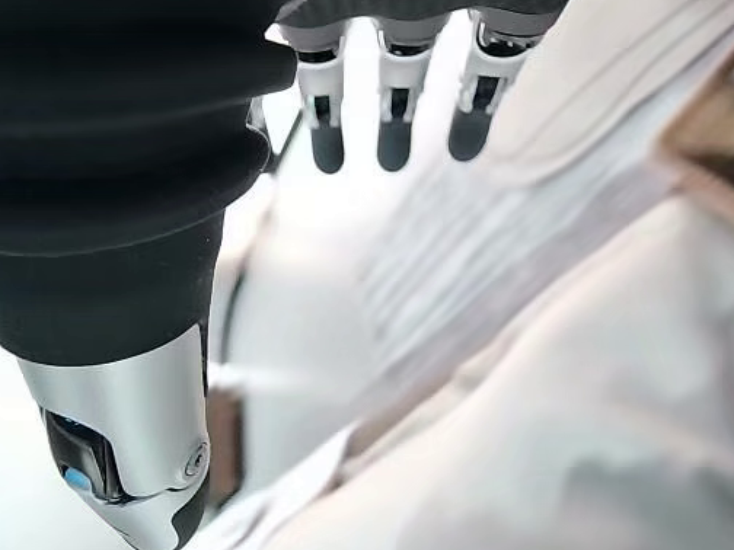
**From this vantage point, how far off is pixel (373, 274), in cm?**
133.3 centimetres

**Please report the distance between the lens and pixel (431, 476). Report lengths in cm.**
39.2 centimetres

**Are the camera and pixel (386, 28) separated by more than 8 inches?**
No

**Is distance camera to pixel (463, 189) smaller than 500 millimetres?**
No

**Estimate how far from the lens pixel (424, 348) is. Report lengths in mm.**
1085 millimetres

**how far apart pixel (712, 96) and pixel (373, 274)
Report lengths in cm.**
94.9 centimetres

